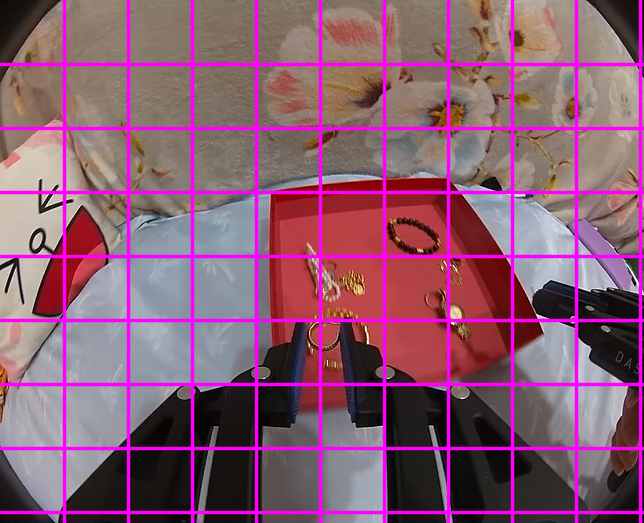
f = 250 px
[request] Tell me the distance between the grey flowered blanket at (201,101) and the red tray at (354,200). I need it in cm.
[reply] 24.9 centimeters.
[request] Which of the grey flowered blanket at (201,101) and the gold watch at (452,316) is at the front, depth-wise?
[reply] The gold watch.
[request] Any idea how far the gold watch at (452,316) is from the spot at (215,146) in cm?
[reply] 37.2 centimeters.
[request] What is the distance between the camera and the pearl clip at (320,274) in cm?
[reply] 25.2 centimeters.
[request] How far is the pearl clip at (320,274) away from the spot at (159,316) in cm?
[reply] 18.9 centimeters.
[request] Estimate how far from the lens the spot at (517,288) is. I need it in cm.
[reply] 19.4 centimeters.
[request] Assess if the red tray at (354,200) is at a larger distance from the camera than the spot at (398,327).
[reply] Yes.
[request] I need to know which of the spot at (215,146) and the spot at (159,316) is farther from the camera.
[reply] The spot at (215,146).
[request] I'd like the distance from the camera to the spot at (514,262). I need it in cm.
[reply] 27.3 centimeters.
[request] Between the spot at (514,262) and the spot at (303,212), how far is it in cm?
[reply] 30.7 centimeters.
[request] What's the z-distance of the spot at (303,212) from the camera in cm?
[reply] 31.7 centimeters.
